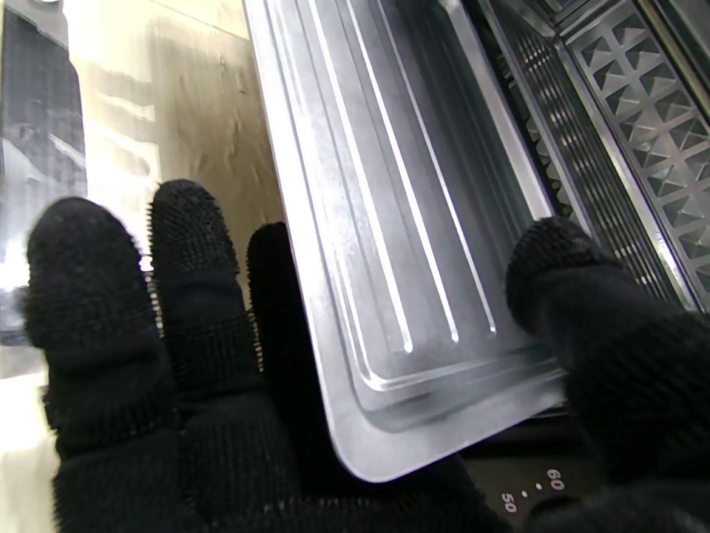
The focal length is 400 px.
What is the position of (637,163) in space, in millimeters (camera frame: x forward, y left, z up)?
(248, -178, 65)

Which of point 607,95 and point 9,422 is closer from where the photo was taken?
point 9,422

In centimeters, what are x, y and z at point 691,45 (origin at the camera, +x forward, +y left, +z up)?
(21.7, -18.8, 12.3)

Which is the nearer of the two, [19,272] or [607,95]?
[19,272]

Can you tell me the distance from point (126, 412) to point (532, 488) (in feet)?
0.39

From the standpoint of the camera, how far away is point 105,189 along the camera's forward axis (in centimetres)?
14.8

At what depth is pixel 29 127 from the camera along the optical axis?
0.14m

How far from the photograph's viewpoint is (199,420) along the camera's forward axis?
0.239ft

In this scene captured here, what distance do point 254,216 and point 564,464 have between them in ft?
0.49

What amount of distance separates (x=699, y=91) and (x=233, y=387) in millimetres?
283

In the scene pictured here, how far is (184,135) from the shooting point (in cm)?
17.8

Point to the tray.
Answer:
[390,222]

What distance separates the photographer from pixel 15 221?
127 mm

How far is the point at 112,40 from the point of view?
0.17 m

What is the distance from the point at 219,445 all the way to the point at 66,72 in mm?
158

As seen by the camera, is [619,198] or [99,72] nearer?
[99,72]

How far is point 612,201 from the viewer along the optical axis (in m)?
0.24

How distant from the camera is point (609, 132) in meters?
0.26
